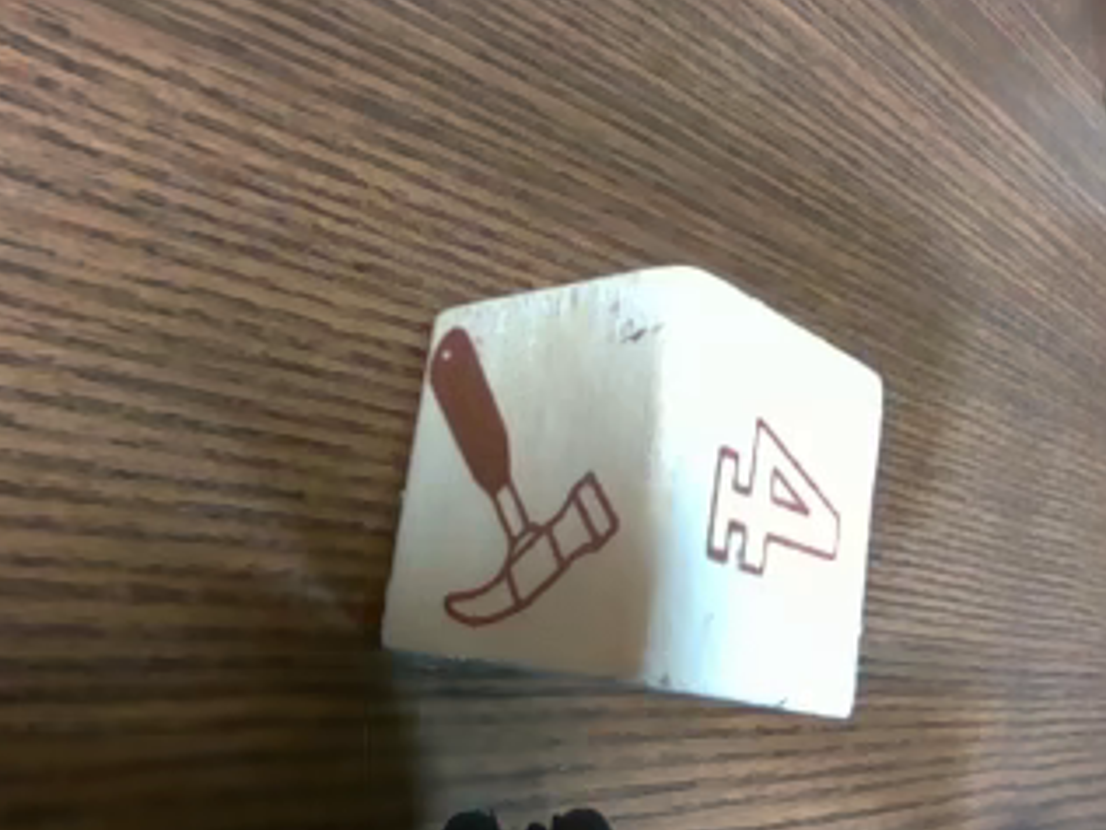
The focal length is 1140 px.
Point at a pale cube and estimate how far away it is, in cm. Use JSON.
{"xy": [638, 506], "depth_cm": 8.0}
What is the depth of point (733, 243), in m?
0.138
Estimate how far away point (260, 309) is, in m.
0.091
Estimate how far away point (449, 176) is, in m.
0.106
